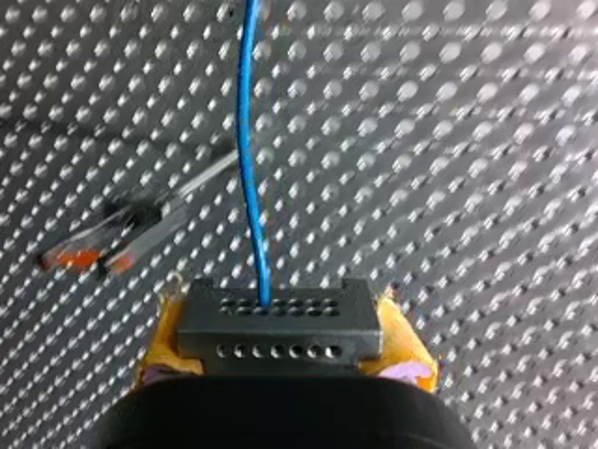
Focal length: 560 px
sensor-to-spot at pixel (137, 111) distance	0.35 m
the spot at pixel (548, 343) distance from viewpoint	0.34 m
the spot at pixel (548, 343) distance from the spot at pixel (62, 156)	0.33 m
measured depth of the spot at pixel (27, 53)	0.35 m
extra depth of the spot at pixel (569, 365) over the spot at pixel (225, 302)	0.22 m
viewer distance to the spot at pixel (62, 156)	0.37 m
